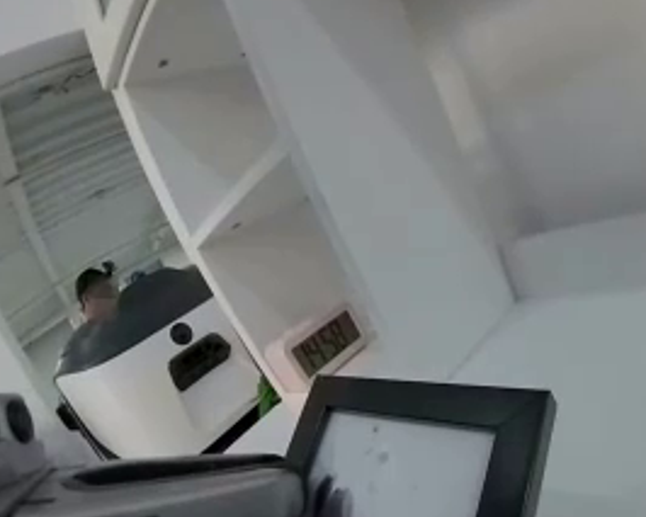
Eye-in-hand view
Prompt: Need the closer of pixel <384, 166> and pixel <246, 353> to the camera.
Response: Pixel <384, 166>

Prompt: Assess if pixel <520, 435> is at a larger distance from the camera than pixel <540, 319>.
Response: Nope

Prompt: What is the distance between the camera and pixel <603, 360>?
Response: Approx. 8.8 inches

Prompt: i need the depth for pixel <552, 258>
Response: Approx. 15.7 inches

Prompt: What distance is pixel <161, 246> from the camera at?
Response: Approx. 252.3 inches

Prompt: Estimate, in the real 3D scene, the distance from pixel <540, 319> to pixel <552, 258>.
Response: Approx. 3.6 inches

